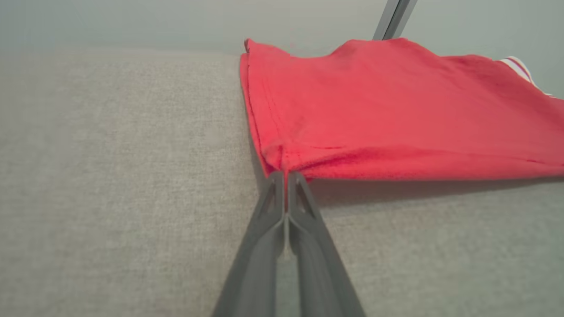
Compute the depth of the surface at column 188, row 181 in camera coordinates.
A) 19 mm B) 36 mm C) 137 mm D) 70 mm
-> C
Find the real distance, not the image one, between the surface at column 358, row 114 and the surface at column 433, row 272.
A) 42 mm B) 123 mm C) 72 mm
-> B
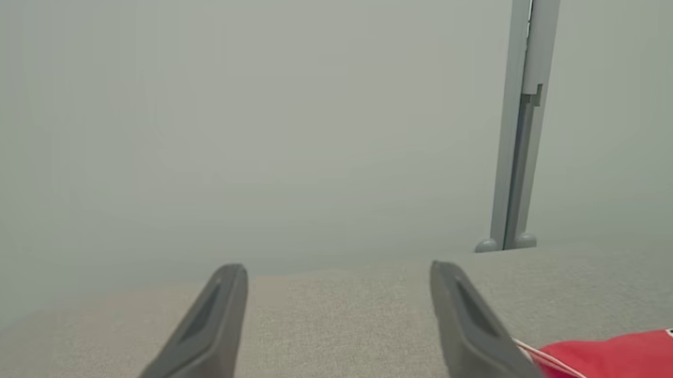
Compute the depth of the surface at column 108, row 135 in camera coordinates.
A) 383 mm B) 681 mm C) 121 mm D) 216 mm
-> B
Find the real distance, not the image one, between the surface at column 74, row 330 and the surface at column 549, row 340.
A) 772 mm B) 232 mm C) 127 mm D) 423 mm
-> D
